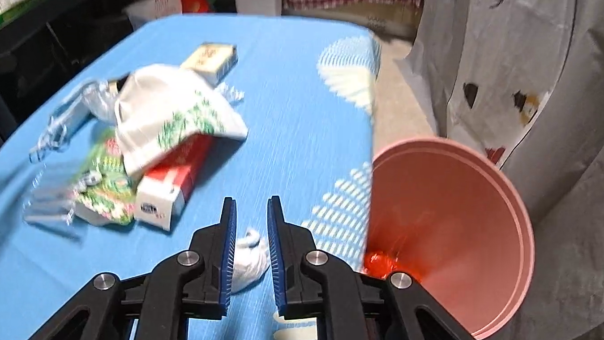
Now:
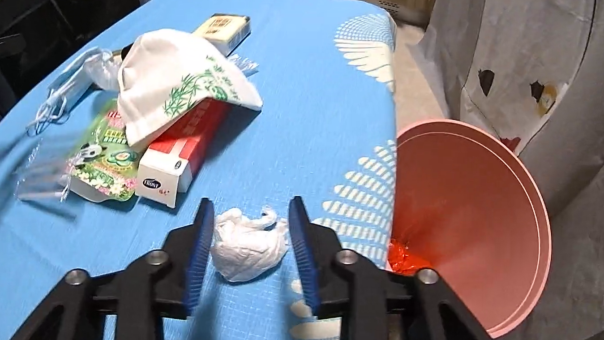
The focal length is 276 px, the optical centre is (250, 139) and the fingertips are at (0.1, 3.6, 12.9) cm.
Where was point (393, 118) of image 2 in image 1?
[370, 141]
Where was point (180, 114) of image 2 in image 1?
[171, 147]
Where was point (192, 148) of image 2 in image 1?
[184, 176]
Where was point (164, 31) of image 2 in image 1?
[156, 66]
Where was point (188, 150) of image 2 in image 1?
[180, 178]
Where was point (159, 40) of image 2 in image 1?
[151, 78]
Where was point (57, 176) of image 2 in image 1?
[62, 201]
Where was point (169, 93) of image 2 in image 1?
[162, 127]
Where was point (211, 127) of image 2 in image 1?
[200, 157]
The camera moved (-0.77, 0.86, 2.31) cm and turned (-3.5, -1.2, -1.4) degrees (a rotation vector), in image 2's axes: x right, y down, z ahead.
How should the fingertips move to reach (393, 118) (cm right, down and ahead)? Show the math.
Same point in image 1: (370, 141)
Lens distortion: too large to triangulate
Depth by eye ≈ 22.9 cm
Right of the camera ≈ 13.2 cm
Down from the camera ≈ -2.0 cm
Offset = (right, down, depth) - fingertips = (13.2, -2.0, 22.9) - (0.1, 3.6, 12.9) = (13.1, -5.6, 10.0) cm
Between the fingers? no
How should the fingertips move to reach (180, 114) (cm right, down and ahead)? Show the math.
Same point in image 1: (171, 147)
Lens distortion: small
With the camera's turn undone = (171, 147) rotated by (3.5, 1.2, 1.4) degrees = (177, 128)
Shift in y = 128 - 114 = 14 px
Pixels from centre = 128 - 139 = -11 px
Depth = (focal length × move down - pixels from centre × move ahead) / shift = (276 × 0.86 - (-11) × 2.31) / 14 = (237.36 - (-25.41)) / 14 = 262.77 / 14 = 18.8 cm
Right of the camera ≈ -4.9 cm
Down from the camera ≈ -1.7 cm
Offset = (right, down, depth) - fingertips = (-4.9, -1.7, 18.8) - (0.1, 3.6, 12.9) = (-5.0, -5.3, 5.9) cm
Between the fingers? no
